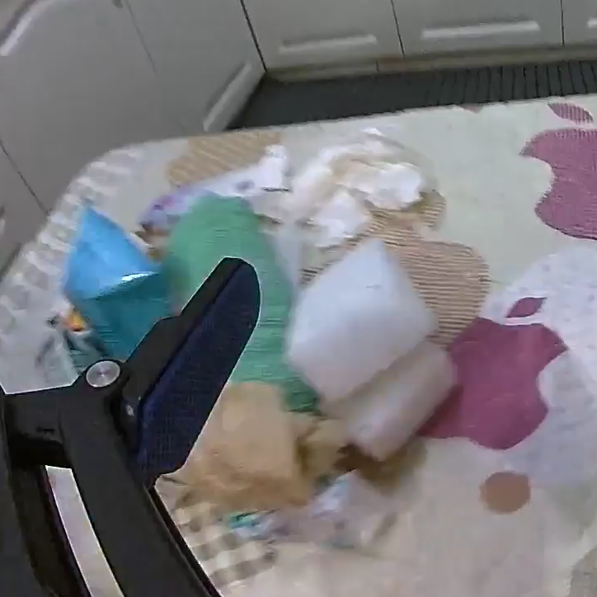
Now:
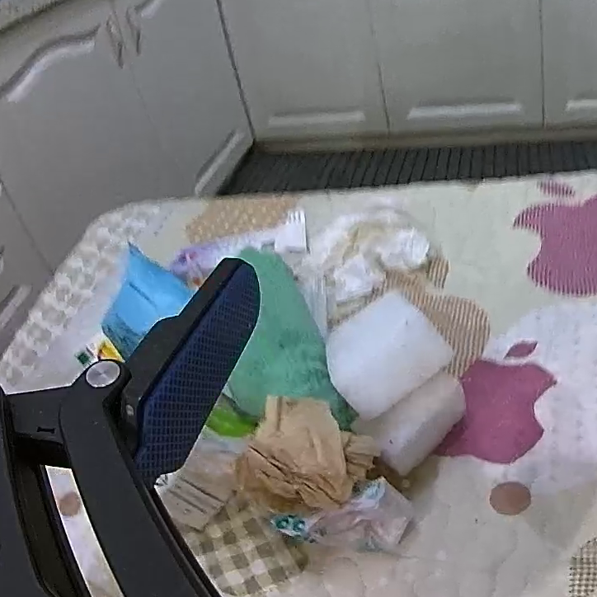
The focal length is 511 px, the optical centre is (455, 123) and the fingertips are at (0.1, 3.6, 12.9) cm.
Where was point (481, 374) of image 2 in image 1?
[480, 337]
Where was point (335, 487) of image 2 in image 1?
[287, 489]
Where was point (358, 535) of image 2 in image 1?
[327, 533]
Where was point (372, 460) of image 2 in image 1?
[340, 450]
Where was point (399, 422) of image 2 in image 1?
[372, 404]
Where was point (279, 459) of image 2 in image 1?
[224, 456]
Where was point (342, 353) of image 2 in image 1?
[306, 322]
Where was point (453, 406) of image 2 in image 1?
[439, 381]
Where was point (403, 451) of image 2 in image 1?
[378, 437]
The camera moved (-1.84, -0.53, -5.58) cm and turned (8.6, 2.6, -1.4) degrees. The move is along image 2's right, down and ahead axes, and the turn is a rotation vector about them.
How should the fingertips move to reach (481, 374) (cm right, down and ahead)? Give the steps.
Same point in image 1: (480, 337)
Lens distortion: too large to triangulate
Estimated depth: about 29.2 cm
Right of the camera: about 1.6 cm
Down from the camera: about 15.7 cm
Offset = (right, down, depth) - fingertips = (1.6, 15.7, 29.2) - (0.1, 3.6, 12.9) = (1.5, 12.1, 16.3) cm
Between the fingers? no
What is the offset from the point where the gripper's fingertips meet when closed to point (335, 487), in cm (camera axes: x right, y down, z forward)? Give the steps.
Same point in image 1: (287, 489)
Lens distortion: large, but it has little effect on this depth
Without the rotation = (287, 489) rotated by (-8.6, -2.6, 1.4) degrees = (225, 623)
Disparity in y = 623 - 487 = 136 px
Pixels from centre = 623 - 123 = 500 px
Depth = (focal length * move down - pixels from centre * move ahead) / disparity = (511 * (-0.53) - 500 * (-5.58)) / 136 = (-270.83 - (-2790)) / 136 = 2519.17 / 136 = 18.5 cm
Right of the camera: about -5.5 cm
Down from the camera: about 16.6 cm
Offset = (right, down, depth) - fingertips = (-5.5, 16.6, 18.5) - (0.1, 3.6, 12.9) = (-5.6, 13.0, 5.6) cm
Between the fingers? no
